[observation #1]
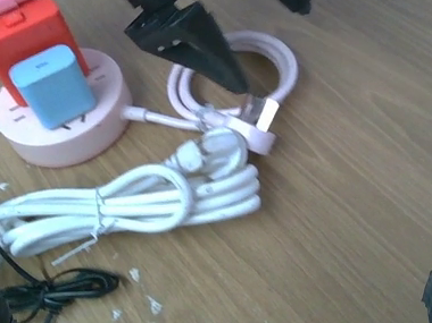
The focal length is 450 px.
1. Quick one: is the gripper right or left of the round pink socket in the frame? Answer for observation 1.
Right.
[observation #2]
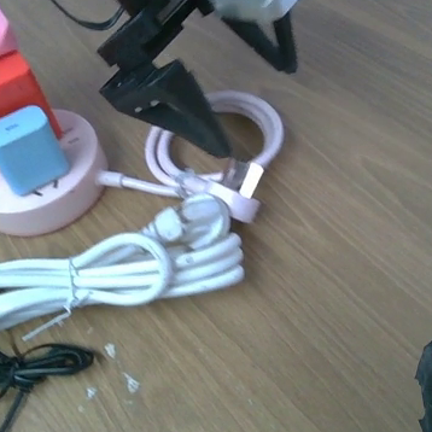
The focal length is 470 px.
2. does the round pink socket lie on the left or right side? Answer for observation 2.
Left.
